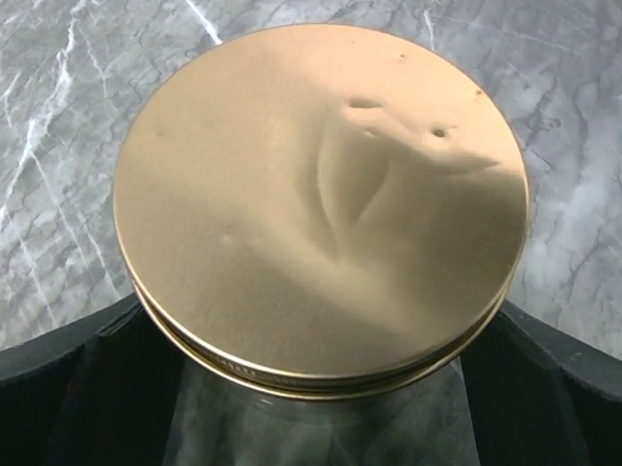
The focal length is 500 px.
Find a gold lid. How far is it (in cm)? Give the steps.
Position in the image: (321, 182)
Endpoints: (114, 207), (527, 207)
Size in the image = 527 − 114 = 413 px
True size ≈ 7.8 cm
Distance = focal length × true size ÷ size in the image = 500 × 7.8 ÷ 413 = 9.4 cm
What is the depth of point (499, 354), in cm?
10.3
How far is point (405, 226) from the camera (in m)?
0.092
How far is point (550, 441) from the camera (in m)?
0.078
